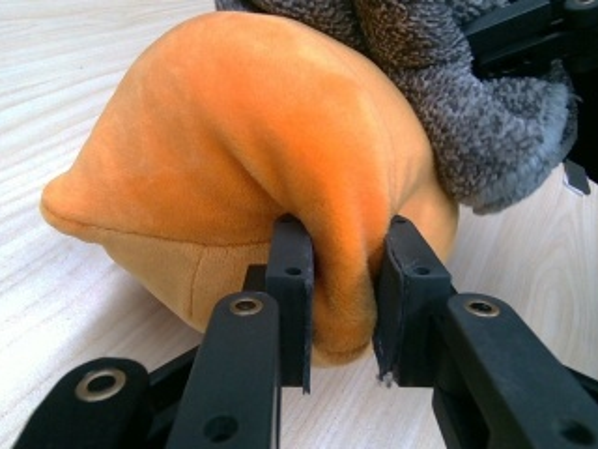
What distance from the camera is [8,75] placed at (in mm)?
232

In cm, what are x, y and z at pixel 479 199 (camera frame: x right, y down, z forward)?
(5.7, -0.8, 12.7)

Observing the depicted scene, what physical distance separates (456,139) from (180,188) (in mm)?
81

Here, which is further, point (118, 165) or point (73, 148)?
point (73, 148)

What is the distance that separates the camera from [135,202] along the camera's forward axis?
10.3 cm

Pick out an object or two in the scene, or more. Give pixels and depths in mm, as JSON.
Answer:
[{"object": "orange plush", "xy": [236, 150], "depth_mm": 88}]

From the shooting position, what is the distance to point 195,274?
111 mm

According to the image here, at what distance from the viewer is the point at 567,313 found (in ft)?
0.818

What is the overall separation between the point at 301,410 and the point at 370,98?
0.127 meters

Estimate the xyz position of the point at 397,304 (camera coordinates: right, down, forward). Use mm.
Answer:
(19, 15, 79)

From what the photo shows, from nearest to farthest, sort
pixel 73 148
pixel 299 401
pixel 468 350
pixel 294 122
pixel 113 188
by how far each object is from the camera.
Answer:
pixel 468 350, pixel 294 122, pixel 113 188, pixel 299 401, pixel 73 148

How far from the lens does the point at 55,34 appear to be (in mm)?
270

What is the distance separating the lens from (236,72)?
0.280 feet

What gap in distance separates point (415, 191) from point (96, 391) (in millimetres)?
85

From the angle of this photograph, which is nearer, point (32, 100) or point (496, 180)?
point (496, 180)

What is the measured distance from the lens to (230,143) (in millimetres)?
88

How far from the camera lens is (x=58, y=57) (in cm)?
25.6

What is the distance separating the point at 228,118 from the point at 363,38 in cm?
6.3
